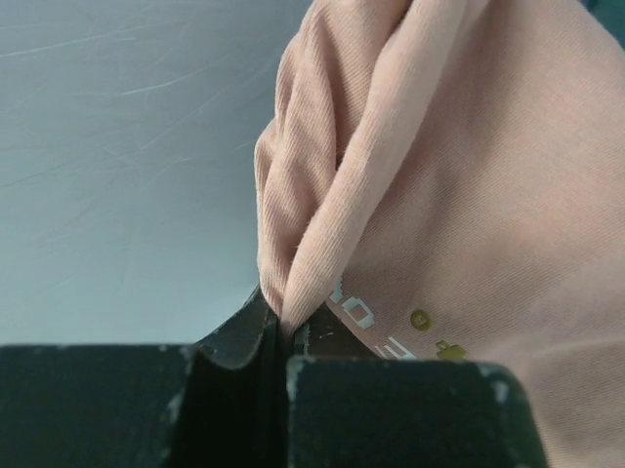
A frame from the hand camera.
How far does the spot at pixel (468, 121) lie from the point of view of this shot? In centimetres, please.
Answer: approx. 14.1 cm
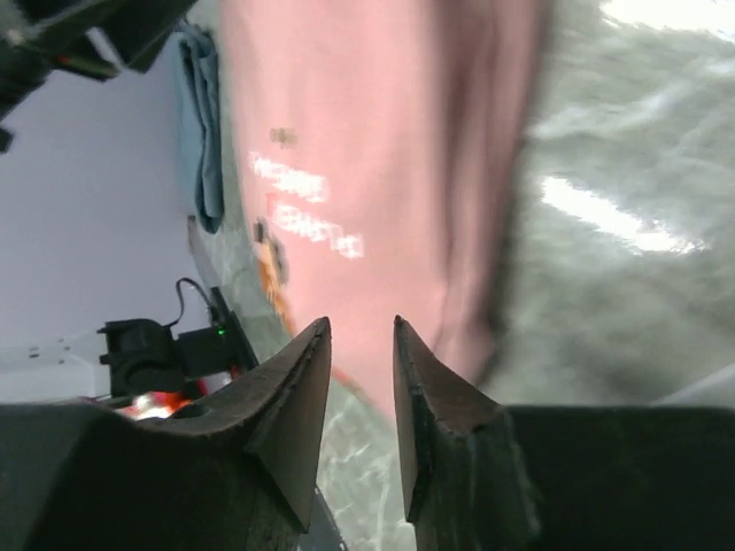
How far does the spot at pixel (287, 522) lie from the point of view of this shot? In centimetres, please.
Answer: approx. 9.2 cm
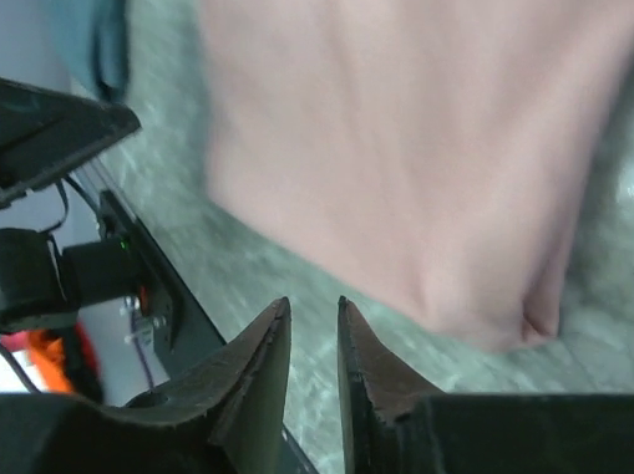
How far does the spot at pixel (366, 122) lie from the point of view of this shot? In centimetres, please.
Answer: approx. 20.3 cm
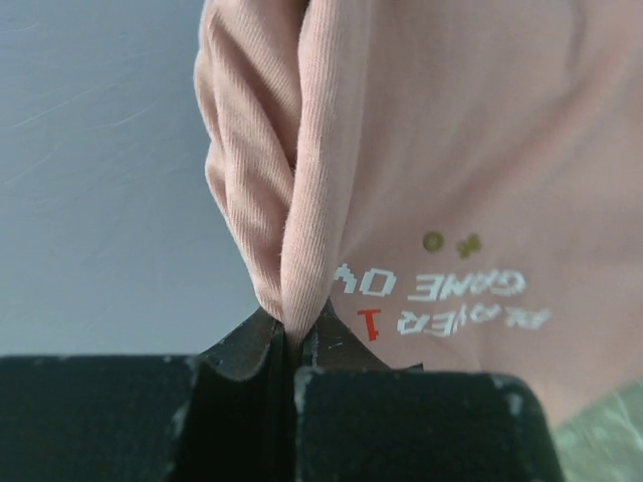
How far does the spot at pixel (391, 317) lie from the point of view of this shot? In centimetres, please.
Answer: approx. 18.1 cm
